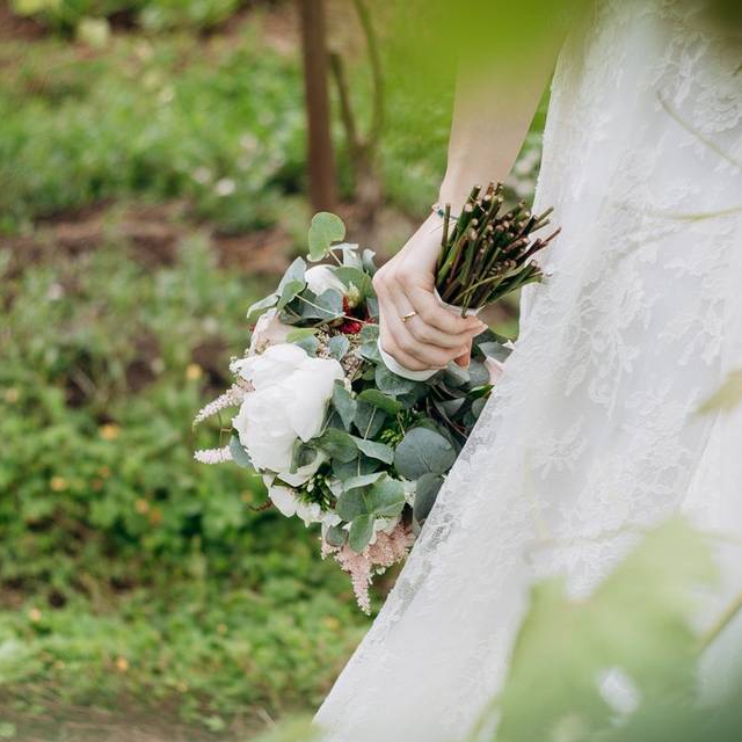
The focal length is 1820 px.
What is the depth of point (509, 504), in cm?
131.3
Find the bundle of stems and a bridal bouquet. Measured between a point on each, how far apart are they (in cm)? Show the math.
Bundle of stems: at (488, 249), depth ≈ 125.5 cm
Bridal bouquet: at (351, 404), depth ≈ 136.6 cm
Difference across the image ≈ 14.8 cm
Depth difference = 136.6 − 125.5 = 11.1 cm
Total distance = √(difference across the image² + depth difference²) = √(14.8² + 11.1²) = 18.5 cm
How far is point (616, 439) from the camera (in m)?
1.262
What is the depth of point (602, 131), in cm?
125.9
